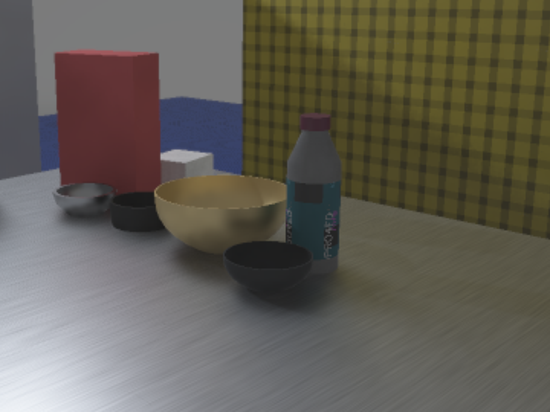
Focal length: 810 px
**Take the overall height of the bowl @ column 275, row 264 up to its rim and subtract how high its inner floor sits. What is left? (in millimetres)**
Around 27 millimeters

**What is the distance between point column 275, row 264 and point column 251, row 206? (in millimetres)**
Around 150 millimeters

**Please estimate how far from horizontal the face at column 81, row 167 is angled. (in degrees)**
Around 90°

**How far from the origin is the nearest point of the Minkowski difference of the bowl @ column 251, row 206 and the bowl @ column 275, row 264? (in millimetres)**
Around 17 millimeters

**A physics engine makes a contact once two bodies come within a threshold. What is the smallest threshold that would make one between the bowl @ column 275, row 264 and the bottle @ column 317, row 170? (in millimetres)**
Around 5 millimeters

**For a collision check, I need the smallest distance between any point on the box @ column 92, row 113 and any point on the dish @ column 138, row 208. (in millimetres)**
Around 27 millimeters

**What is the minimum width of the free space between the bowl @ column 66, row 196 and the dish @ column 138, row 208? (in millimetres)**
Around 12 millimeters

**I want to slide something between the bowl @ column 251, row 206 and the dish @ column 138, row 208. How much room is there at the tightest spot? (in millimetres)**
Around 21 millimeters

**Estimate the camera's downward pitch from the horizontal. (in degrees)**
Around 15°

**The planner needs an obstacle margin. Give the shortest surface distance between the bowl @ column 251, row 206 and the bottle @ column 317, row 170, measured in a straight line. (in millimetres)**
Around 10 millimeters

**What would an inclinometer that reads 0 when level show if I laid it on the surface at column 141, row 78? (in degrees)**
Around 90°

